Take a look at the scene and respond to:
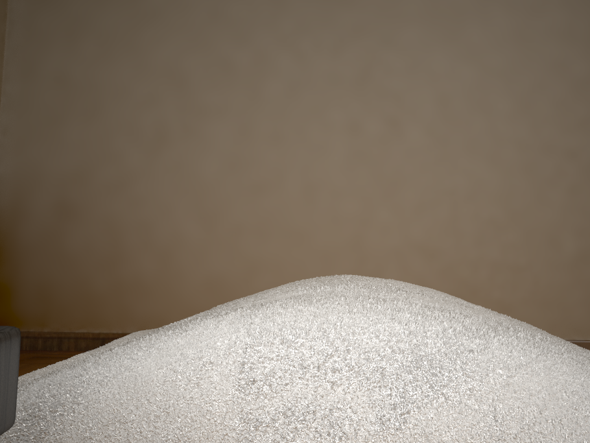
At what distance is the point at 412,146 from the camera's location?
307 cm

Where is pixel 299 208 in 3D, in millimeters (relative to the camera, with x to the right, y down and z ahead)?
(23, -72, 3126)

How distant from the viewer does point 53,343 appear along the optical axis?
3.23 meters

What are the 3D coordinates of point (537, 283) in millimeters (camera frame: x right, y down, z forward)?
(1254, 321, 2973)

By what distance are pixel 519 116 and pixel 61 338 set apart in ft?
9.07

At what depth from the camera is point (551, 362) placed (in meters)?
0.38

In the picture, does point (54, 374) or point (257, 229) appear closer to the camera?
point (54, 374)

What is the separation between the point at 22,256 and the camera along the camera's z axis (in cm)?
328

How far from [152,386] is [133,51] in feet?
10.5

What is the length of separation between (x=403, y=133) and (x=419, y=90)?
0.85 feet

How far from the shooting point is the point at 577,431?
346 millimetres

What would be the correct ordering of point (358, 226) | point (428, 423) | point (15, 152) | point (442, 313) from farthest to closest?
point (15, 152)
point (358, 226)
point (442, 313)
point (428, 423)

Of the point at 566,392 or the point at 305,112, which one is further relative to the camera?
the point at 305,112

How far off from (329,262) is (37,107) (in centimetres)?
191

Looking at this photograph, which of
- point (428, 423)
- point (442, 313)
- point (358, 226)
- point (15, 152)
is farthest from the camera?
point (15, 152)

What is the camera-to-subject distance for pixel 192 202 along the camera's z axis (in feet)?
10.5

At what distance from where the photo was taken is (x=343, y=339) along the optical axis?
377mm

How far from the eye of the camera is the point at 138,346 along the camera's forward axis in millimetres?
440

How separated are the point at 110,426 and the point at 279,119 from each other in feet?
9.41

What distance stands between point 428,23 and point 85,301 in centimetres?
245

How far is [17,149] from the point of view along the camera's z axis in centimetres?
332

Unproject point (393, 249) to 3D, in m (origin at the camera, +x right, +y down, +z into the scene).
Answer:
(0.53, 0.15, 3.06)

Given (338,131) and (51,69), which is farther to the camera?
(51,69)
